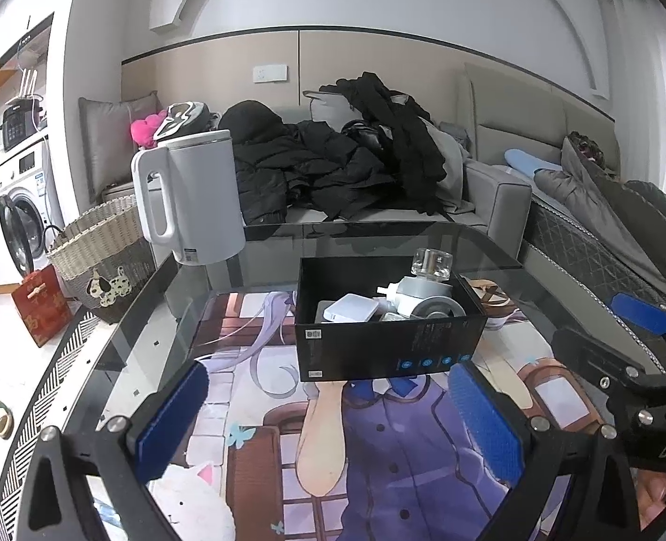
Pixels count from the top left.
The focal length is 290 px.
Input: Estimate the distance that separates the black open box at 389,342 and the wicker basket at 100,252.
(1) 40cm (2) 63cm (3) 163cm (4) 102cm
Output: (4)
Input: depth check: the wicker basket at 100,252 vs the spot at pixel 324,43, which is farther
(1) the spot at pixel 324,43 (2) the wicker basket at 100,252
Output: (1)
Input: Could you figure out which of the white plush cat at 194,506 and the white flat charger at 349,307 is farther away?
(1) the white flat charger (2) the white plush cat
Output: (1)
Input: Depth to the spot at pixel 229,114, please.
(1) 27cm (2) 51cm (3) 184cm (4) 97cm
Output: (4)
